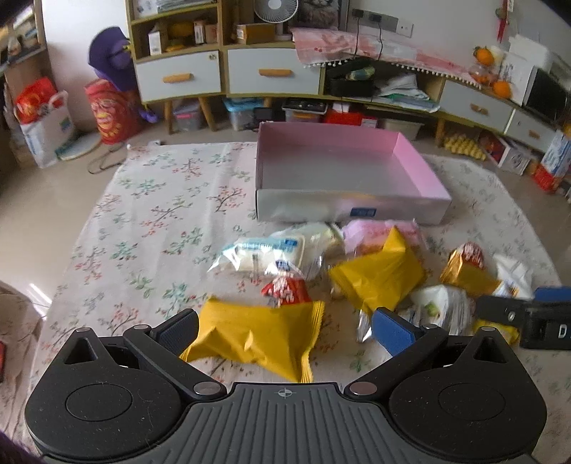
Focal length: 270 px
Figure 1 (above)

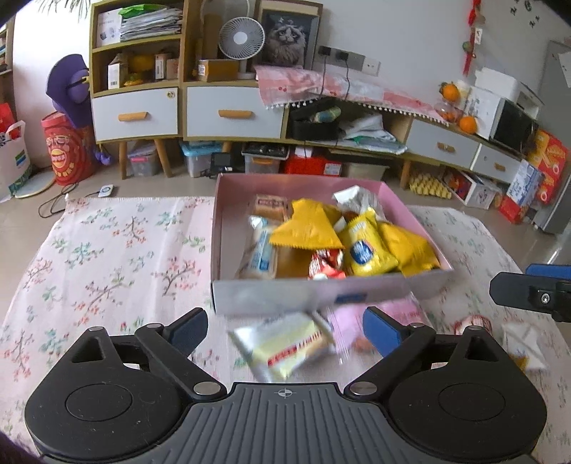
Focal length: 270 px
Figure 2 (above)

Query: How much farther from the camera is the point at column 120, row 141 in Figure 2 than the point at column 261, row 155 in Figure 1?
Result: 45.3 cm
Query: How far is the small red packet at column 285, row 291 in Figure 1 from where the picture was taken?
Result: approximately 22.9 cm
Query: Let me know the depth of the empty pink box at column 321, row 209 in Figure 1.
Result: approximately 29.7 cm
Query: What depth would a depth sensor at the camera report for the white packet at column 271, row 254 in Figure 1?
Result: approximately 24.1 cm
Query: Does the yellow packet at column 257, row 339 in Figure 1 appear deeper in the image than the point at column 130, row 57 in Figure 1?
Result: no
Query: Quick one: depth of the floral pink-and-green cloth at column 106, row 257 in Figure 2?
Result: approximately 26.1 cm
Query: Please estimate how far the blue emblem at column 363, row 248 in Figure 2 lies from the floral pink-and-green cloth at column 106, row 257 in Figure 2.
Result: approximately 28.9 cm
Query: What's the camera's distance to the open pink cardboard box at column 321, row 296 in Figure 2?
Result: approximately 22.9 cm
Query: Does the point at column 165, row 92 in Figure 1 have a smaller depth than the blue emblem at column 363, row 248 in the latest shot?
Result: no
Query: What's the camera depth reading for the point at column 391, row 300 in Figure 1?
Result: approximately 20.5 cm
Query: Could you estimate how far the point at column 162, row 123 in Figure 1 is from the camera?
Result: approximately 114.1 cm
